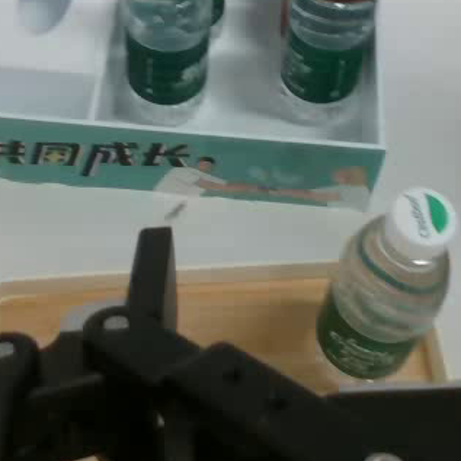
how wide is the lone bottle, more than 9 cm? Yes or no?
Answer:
no
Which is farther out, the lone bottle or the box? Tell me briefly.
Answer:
The box, I'd say.
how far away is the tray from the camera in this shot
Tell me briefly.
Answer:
The tray sits about 58.1 cm away.
